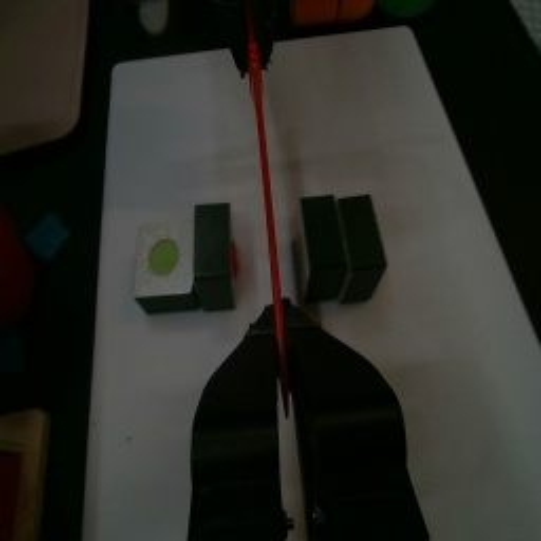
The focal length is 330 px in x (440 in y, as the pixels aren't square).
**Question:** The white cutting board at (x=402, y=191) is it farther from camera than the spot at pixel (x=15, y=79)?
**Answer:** no

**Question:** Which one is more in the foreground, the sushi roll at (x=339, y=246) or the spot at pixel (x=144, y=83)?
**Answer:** sushi roll at (x=339, y=246)

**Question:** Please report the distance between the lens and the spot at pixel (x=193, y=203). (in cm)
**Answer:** 23.5

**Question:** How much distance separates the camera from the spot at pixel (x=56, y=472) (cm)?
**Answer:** 17.4

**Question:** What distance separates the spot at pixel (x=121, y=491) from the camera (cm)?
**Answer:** 17.1

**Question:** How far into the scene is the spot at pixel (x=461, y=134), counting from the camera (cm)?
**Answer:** 25.5

